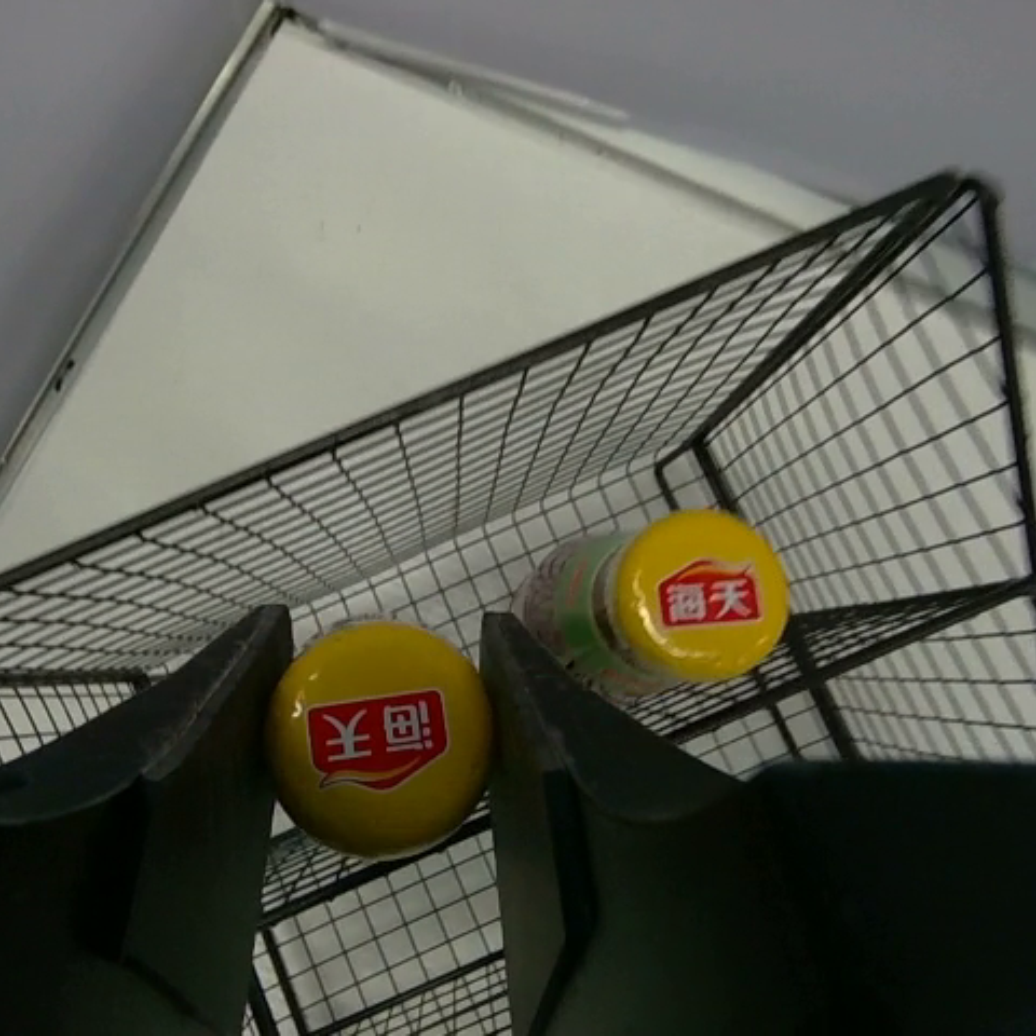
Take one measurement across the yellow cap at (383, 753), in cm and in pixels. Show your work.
Physical size ≈ 3.2 cm
Edges: (351, 627), (410, 853)
Apparent size = √((410 - 351)² + (853 - 627)²) = 234 px
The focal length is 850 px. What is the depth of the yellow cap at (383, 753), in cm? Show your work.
Depth = focal length × physical size / apparent size = 850 × 3.2 / 234 = 11.6 cm
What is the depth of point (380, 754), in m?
0.114
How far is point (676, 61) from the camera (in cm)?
39.6
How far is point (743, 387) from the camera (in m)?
0.294
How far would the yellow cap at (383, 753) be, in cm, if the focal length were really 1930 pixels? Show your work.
Depth = focal length × physical size / apparent size = 1930 × 3.2 / 234 = 26.4 cm
